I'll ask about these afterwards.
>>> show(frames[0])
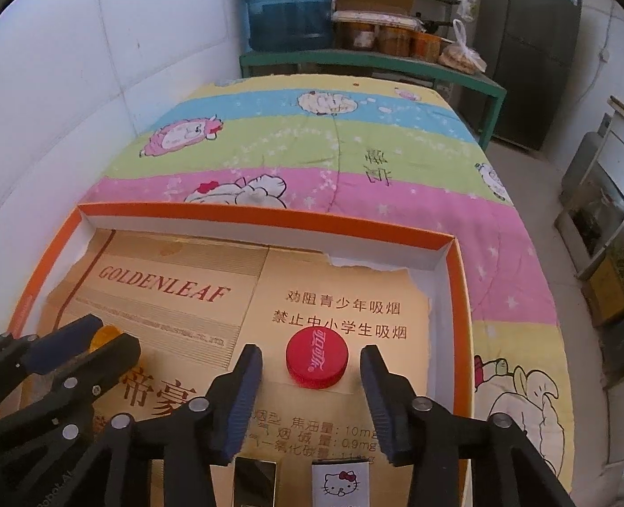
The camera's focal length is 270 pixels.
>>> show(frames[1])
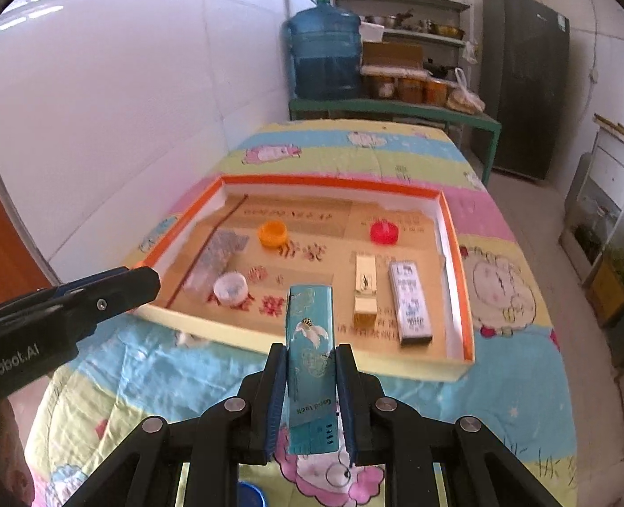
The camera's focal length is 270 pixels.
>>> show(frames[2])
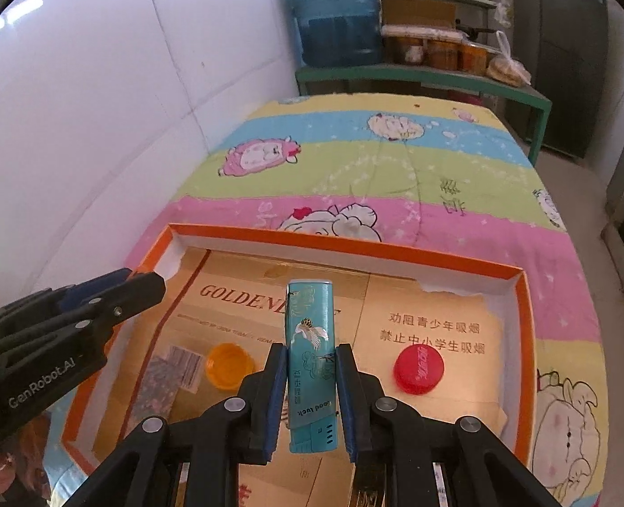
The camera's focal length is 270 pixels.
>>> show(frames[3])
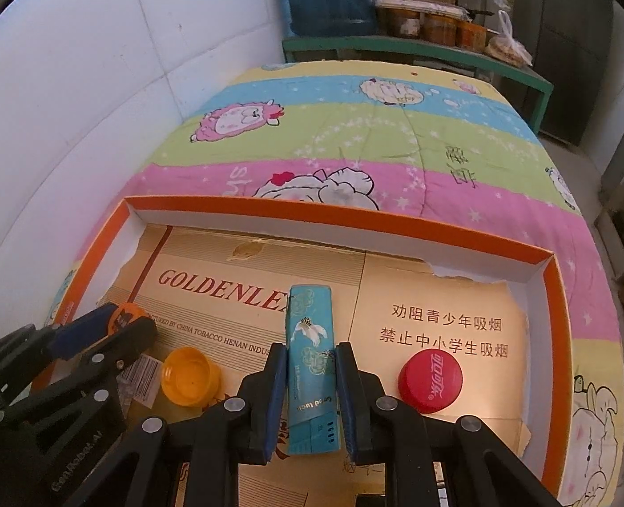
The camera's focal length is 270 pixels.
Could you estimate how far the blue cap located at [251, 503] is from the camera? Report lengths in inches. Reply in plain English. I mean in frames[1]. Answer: That's 4.4 inches.
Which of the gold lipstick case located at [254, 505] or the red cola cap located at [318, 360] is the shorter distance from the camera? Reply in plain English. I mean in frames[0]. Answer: Looks like the gold lipstick case.
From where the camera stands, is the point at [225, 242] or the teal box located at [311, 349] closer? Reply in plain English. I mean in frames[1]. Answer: Pretty sure it's the teal box located at [311, 349].
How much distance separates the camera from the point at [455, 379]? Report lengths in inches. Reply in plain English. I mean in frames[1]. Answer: The depth is 6.4 inches.
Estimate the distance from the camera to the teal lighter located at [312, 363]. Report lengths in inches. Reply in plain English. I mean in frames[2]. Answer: Its depth is about 4.4 inches.
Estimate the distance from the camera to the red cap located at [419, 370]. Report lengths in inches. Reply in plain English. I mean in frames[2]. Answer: The red cap located at [419, 370] sits about 5.4 inches away.
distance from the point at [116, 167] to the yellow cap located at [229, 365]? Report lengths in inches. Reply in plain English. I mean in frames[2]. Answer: Roughly 10.6 inches.
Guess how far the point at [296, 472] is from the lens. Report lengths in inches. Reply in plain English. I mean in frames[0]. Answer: Maybe 3.7 inches.
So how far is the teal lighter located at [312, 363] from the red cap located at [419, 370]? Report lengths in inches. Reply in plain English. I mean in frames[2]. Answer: Approximately 2.7 inches.
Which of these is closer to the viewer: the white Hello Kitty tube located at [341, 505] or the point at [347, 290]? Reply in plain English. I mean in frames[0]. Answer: The nearer one is the white Hello Kitty tube located at [341, 505].
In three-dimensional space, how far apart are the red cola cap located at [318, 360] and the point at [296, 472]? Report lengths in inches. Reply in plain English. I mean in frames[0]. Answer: Close to 2.2 inches.
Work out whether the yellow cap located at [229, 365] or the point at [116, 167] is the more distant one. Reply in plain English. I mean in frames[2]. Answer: The farther one is the point at [116, 167].
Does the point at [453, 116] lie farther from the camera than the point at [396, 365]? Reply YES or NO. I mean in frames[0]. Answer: YES
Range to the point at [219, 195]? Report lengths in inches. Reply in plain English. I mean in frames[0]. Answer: 8.6 inches or so.
